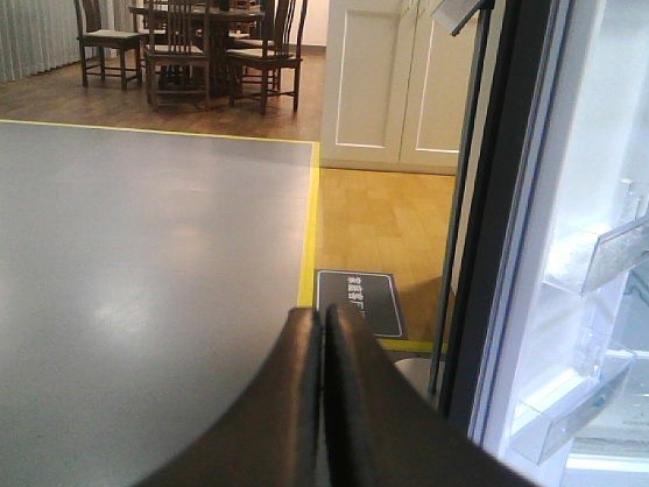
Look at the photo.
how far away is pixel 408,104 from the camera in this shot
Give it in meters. 3.50 m
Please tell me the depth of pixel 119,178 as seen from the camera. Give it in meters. 3.04 m
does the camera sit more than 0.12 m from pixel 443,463 no
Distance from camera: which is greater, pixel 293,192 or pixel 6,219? pixel 293,192
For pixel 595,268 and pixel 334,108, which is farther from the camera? pixel 334,108
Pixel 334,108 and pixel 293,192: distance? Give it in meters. 0.80 m
